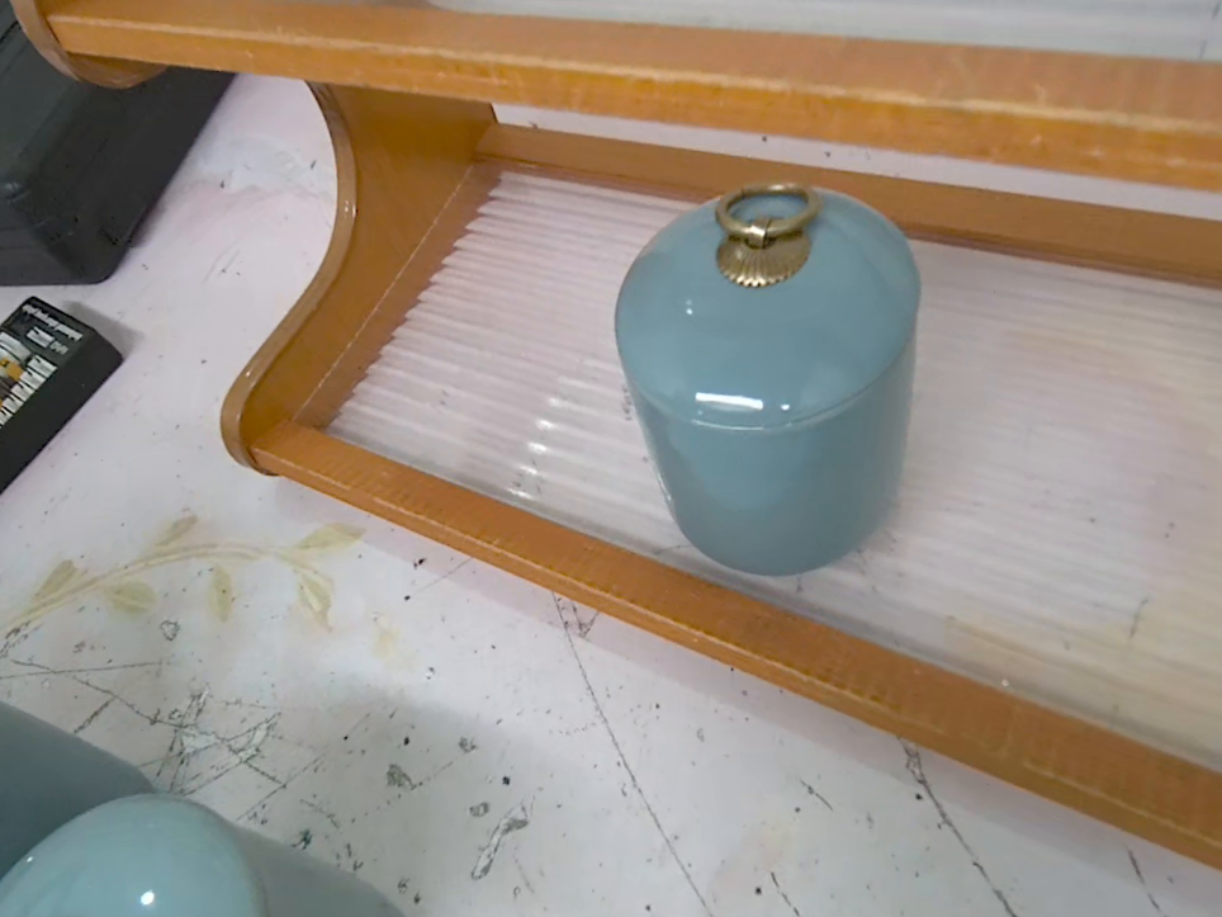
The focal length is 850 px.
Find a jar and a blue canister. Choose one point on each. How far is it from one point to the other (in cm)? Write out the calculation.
Jar: at (150, 901), depth ≈ 17.8 cm
Blue canister: at (775, 288), depth ≈ 19.8 cm
Difference across the image ≈ 18.3 cm
Depth difference = 19.8 - 17.8 = 2.0 cm
Total distance = sqrt(difference across the image^2 + depth difference^2) = sqrt(18.3^2 + 2.0^2) = 18.4 cm
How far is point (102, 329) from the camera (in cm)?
44.0
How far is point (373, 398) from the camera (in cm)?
35.3
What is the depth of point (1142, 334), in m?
0.28
